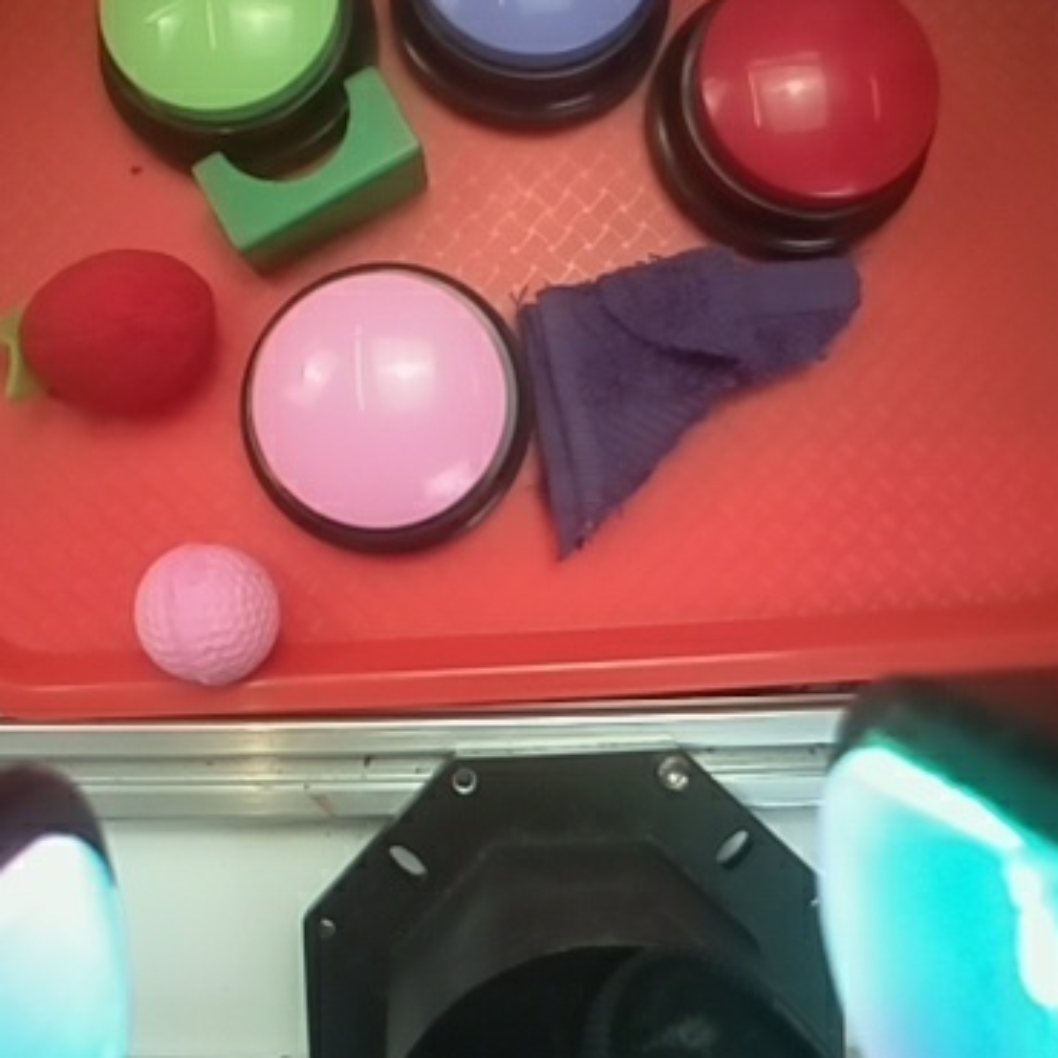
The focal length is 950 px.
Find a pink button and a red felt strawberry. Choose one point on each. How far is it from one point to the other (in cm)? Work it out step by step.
Pink button: at (382, 402), depth: about 26.3 cm
Red felt strawberry: at (121, 331), depth: about 26.1 cm
Offset across the image: about 7.5 cm
Depth offset = 26.3 - 26.1 = 0.2 cm
Total distance = sqrt(offset across the image^2 + depth offset^2) = sqrt(7.5^2 + 0.2^2) = 7.5 cm
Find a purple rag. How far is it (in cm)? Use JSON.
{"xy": [666, 377], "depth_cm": 27.7}
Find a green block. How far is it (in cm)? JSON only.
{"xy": [313, 167], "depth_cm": 27.6}
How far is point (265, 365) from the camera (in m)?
0.265
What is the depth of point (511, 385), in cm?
26.9
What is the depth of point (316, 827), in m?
0.284
